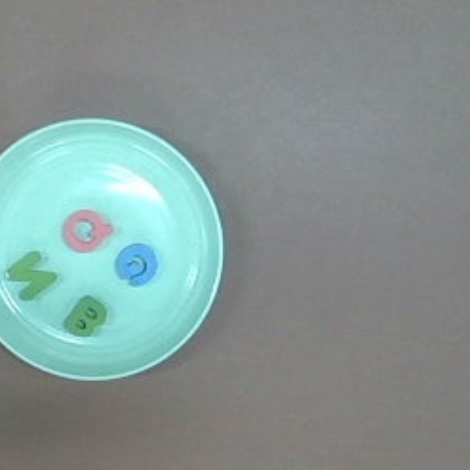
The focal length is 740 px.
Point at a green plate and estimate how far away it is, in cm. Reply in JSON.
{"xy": [90, 231], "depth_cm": 57.7}
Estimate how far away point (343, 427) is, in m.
0.607
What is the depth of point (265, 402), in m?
0.603
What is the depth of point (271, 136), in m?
0.572
